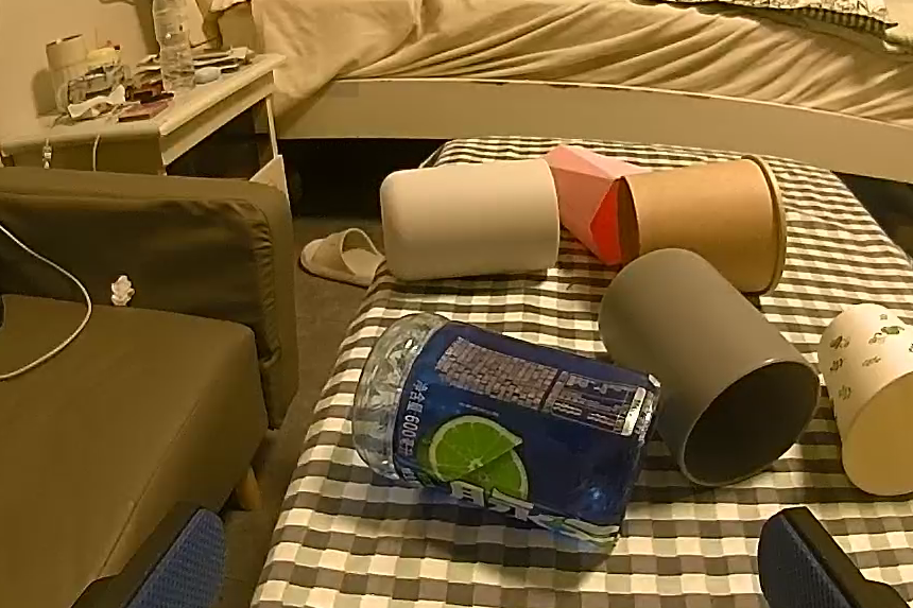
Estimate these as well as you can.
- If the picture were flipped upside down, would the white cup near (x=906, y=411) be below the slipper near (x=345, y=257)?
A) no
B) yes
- A) no
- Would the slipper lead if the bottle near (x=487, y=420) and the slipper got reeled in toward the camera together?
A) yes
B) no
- B) no
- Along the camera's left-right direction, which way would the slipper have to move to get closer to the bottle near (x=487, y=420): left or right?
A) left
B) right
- B) right
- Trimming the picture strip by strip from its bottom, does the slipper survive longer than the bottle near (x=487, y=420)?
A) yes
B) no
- A) yes
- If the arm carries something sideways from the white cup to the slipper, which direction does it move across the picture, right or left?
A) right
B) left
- B) left
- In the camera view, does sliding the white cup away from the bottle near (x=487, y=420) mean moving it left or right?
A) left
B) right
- B) right
